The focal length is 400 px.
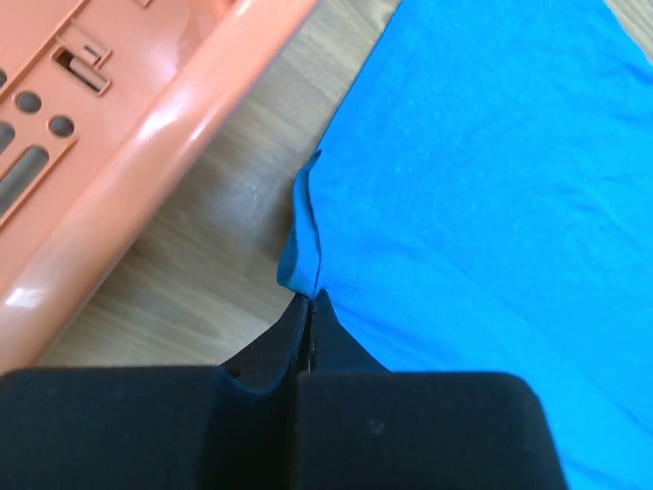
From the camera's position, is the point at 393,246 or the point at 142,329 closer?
the point at 142,329

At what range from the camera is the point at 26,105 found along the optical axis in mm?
179

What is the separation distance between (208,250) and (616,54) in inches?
12.50

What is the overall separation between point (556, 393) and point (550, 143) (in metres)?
0.18

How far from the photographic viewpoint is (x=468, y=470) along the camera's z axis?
0.03 meters

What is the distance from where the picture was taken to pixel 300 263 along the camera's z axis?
221mm

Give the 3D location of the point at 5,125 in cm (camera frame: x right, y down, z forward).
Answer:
(-14.5, -5.6, 17.7)

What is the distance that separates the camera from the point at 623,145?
297mm

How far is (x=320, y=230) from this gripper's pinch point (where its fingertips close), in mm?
86

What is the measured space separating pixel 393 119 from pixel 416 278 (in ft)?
0.32

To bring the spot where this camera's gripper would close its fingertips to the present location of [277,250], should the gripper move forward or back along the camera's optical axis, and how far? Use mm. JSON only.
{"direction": "forward", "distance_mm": 80}

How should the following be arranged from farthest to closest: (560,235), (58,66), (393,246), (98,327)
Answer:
(560,235), (393,246), (98,327), (58,66)

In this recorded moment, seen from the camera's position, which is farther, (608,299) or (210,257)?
(608,299)

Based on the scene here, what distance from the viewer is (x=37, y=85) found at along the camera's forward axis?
0.581 ft

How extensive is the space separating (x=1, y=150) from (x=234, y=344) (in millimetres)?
143

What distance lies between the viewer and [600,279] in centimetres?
29.8

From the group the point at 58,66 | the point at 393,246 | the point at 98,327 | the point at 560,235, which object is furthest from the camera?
the point at 560,235

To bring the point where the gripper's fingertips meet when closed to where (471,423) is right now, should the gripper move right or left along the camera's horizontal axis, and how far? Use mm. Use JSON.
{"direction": "right", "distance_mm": 17}

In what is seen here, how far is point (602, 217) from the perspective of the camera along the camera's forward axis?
0.29 m

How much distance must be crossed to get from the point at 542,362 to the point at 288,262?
20.2 cm

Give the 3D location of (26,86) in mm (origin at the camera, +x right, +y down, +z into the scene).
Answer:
(-135, -73, 176)

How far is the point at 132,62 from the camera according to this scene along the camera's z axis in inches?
7.40

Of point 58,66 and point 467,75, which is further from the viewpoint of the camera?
point 467,75

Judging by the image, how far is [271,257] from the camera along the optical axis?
0.23 meters

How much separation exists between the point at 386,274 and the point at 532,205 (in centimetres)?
12.0

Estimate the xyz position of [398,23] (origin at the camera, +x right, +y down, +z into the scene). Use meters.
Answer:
(0.042, -0.137, 0.241)

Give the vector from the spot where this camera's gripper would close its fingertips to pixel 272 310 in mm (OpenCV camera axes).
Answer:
(-26, 16, 81)
